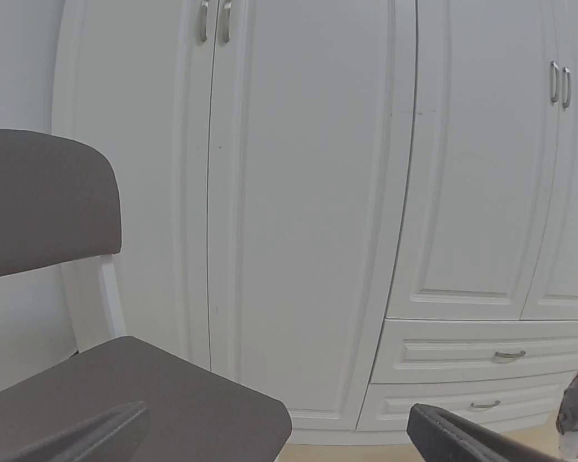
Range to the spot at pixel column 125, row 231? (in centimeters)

roughly 58.2 cm

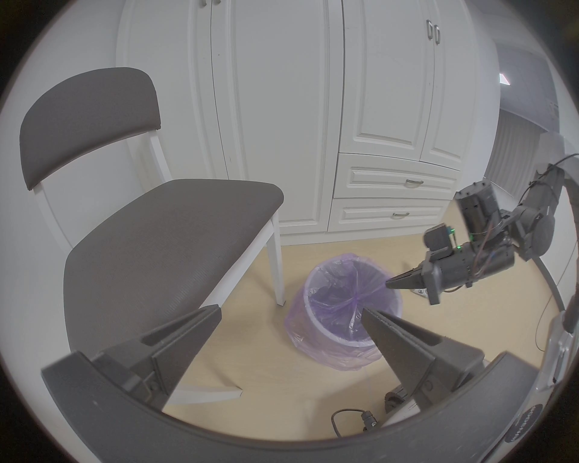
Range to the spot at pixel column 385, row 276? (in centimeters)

roughly 34.9 cm

